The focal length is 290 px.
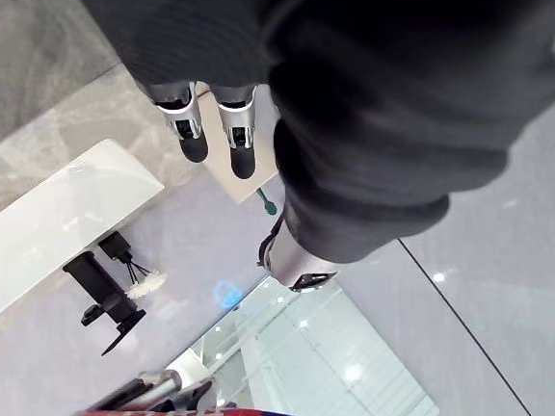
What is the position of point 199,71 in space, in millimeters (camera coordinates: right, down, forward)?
(-28, -50, 106)

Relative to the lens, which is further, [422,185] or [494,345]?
[494,345]

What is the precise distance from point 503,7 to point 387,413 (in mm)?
949

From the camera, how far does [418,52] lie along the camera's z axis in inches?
2.44

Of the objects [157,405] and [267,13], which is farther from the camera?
[157,405]

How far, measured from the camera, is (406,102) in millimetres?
67

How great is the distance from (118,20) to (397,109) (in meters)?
0.087

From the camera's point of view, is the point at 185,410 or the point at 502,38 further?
the point at 185,410

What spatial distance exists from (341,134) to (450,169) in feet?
0.100

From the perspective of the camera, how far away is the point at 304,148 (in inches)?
3.35

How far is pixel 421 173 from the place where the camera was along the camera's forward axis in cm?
6.9

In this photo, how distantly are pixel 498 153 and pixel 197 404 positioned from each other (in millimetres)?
207

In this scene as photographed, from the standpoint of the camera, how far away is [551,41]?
0.066 meters

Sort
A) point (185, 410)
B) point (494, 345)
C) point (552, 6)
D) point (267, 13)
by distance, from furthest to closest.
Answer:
point (494, 345) → point (185, 410) → point (267, 13) → point (552, 6)

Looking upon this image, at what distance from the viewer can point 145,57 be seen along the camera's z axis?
4.05 inches

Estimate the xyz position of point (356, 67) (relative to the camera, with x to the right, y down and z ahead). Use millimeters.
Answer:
(19, -33, 70)

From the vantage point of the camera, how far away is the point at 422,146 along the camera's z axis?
70 millimetres

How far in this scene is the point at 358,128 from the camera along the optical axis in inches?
3.04

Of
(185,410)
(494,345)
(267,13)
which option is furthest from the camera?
(494,345)

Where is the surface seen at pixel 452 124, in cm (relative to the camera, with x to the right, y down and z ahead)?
(4.2, -2.0, 7.0)

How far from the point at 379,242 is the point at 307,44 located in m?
0.058

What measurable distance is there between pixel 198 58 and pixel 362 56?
0.059 meters

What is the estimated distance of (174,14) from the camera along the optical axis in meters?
0.085
